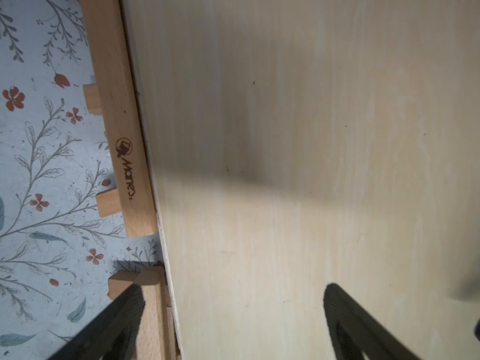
Gripper aimed at the pale wooden board seen at column 331, row 123, within 1.8 inches?
no

